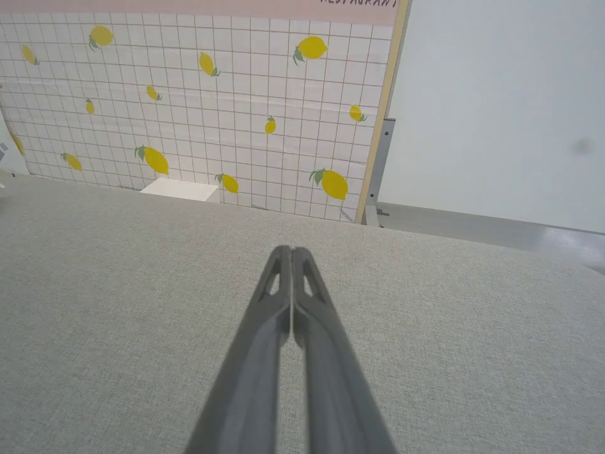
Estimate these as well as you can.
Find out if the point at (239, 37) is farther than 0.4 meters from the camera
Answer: yes
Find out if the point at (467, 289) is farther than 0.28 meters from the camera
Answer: yes
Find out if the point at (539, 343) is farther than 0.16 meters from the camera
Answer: yes
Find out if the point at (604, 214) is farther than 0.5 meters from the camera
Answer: yes
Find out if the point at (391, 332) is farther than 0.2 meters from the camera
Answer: yes
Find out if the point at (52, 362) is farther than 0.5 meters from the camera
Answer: no
